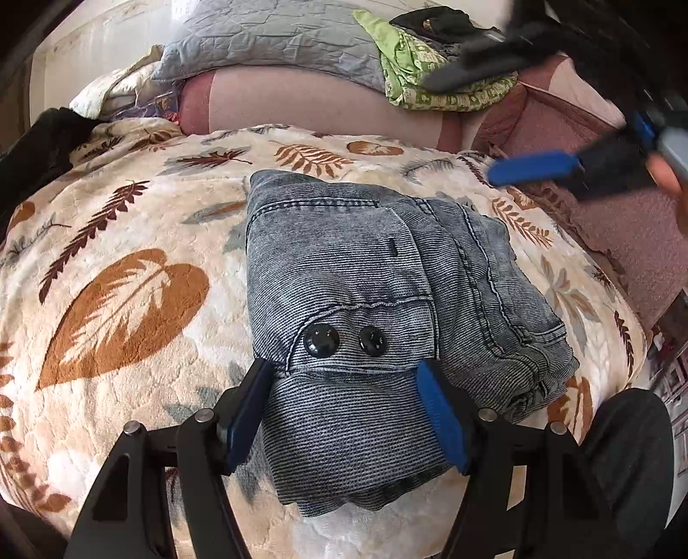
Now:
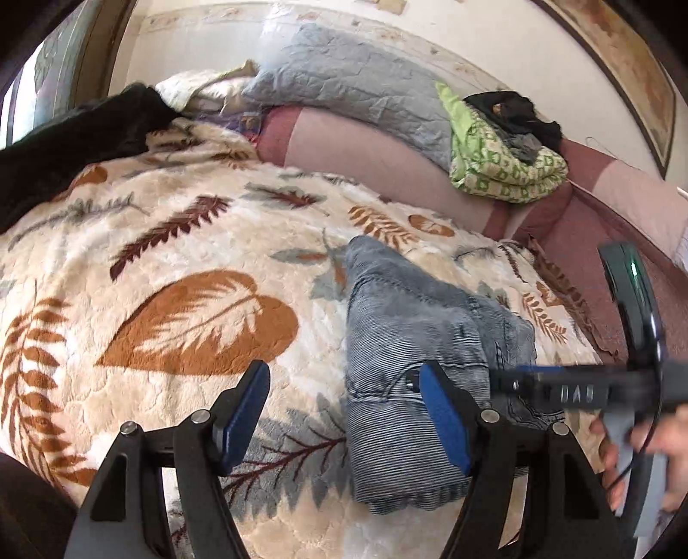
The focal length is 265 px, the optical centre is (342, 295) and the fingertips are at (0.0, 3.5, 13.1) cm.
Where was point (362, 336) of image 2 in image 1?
[253, 291]
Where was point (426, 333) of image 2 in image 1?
[334, 264]
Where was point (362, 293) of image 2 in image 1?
[251, 234]
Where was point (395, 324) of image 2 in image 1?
[289, 262]
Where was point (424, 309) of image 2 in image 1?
[336, 224]
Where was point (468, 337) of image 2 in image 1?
[402, 254]
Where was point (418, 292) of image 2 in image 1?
[329, 201]
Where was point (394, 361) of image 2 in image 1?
[291, 316]
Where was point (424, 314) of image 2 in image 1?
[335, 233]
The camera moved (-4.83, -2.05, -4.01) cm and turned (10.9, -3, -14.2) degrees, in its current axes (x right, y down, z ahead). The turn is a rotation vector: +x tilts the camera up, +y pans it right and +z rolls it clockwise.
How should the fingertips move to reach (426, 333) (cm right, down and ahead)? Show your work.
Same point in image 1: (334, 264)
Lens distortion: small
With the camera's turn undone = (334, 264) rotated by (-10.9, 3, 14.2) degrees = (349, 315)
Disparity in x = 349 - 426 = -77 px
Pixels from centre = 349 - 342 = 7 px
Depth = (focal length * move right - pixels from centre * move ahead) / disparity = (265 * (-4.83) - 7 * (-4.01)) / (-77) = (-1279.95 - (-28.07)) / (-77) = -1251.88 / (-77) = 16.3 cm
Right of the camera ≈ 5.3 cm
Down from the camera ≈ 2.4 cm
Offset = (right, down, depth) - fingertips = (5.3, 2.4, 16.3) - (0.0, 3.5, 13.1) = (5.3, -1.1, 3.2) cm
If I closed now, would that point be between the fingertips? no
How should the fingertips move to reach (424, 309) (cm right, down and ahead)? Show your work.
Same point in image 1: (336, 224)
Lens distortion: small
With the camera's turn undone = (336, 224) rotated by (-10.9, 3, 14.2) degrees = (361, 278)
Disparity in x = 361 - 424 = -63 px
Pixels from centre = 361 - 342 = 19 px
Depth = (focal length * move right - pixels from centre * move ahead) / disparity = (265 * (-4.83) - 19 * (-4.01)) / (-63) = (-1279.95 - (-76.19)) / (-63) = -1203.76 / (-63) = 19.1 cm
Right of the camera ≈ 6.1 cm
Down from the camera ≈ 1.0 cm
Offset = (right, down, depth) - fingertips = (6.1, 1.0, 19.1) - (0.0, 3.5, 13.1) = (6.1, -2.5, 6.0) cm
If I closed now, would that point be between the fingertips? no
